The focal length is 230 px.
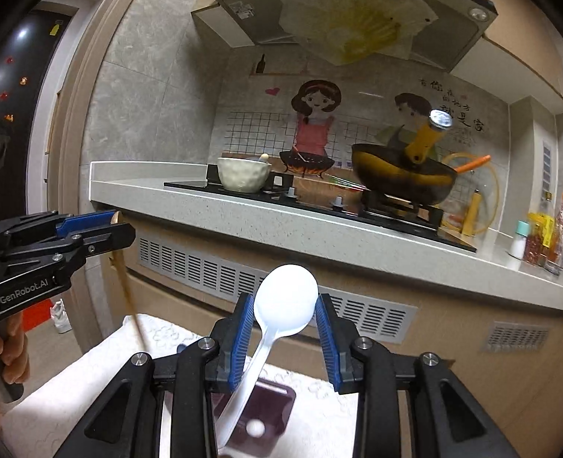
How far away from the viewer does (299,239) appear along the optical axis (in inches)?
12.77

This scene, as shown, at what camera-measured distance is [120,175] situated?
0.54 metres

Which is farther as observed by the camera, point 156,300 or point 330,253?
point 156,300

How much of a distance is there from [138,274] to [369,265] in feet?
1.75

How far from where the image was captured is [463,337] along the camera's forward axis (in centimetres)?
29.2

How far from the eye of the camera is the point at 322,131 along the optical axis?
83.8 cm

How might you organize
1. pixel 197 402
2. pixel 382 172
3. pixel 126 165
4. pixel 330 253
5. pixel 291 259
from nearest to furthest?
pixel 197 402 → pixel 330 253 → pixel 291 259 → pixel 382 172 → pixel 126 165

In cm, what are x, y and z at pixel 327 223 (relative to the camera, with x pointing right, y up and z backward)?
(6.3, 0.8, -30.9)

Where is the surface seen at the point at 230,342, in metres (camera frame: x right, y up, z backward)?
(-0.020, -0.043, -0.079)

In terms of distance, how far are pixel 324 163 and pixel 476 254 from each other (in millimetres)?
662

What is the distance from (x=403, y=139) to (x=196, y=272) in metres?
0.84

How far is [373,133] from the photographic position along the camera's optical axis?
2.568ft

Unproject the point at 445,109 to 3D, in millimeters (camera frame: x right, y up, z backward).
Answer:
(664, 500, -667)

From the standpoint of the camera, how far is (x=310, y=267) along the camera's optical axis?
35.3 cm

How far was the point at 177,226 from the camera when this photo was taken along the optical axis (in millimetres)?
411

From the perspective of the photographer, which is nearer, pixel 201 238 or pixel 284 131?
pixel 201 238

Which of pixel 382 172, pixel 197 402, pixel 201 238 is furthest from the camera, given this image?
pixel 382 172

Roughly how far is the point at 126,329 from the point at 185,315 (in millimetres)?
167

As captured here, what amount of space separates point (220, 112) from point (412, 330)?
3.503 feet

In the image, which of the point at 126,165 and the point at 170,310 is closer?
the point at 170,310

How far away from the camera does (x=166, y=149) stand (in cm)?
72.4

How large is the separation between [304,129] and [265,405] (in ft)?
2.93

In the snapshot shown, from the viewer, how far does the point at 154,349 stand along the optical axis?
38.9 centimetres
